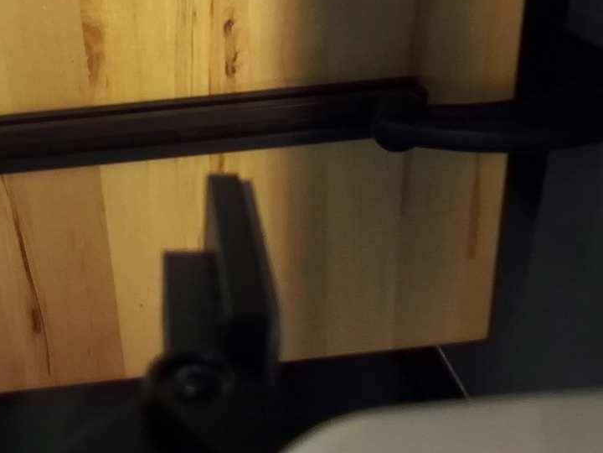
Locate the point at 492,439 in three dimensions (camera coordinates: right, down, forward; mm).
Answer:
(16, 18, 79)

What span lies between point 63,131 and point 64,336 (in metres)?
0.114

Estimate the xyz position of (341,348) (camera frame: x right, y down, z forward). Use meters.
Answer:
(0.019, 0.064, 0.476)

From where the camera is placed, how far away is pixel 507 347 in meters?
0.592

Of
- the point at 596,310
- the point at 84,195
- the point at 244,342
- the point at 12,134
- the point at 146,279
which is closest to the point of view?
the point at 244,342

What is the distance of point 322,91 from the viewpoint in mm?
398

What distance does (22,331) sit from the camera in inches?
16.78

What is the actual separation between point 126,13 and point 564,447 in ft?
1.052

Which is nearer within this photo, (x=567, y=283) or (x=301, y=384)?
(x=301, y=384)

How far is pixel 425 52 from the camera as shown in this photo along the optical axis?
40.5cm

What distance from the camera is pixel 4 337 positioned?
16.76 inches

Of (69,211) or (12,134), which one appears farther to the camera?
(69,211)

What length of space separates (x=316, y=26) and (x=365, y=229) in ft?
0.348

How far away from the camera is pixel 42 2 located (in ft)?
1.165

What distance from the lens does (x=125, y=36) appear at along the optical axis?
0.370 m

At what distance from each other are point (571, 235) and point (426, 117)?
0.606ft

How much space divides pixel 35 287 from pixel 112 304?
3.9 cm

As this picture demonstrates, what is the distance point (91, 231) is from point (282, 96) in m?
0.108

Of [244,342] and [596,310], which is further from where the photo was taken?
[596,310]

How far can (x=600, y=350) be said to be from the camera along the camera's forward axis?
521 mm

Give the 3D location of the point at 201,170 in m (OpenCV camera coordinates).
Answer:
(-0.046, -0.026, 0.405)

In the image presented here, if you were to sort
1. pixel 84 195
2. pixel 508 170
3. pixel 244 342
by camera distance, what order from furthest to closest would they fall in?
pixel 508 170 → pixel 84 195 → pixel 244 342

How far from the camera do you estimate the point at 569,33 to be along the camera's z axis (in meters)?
0.512
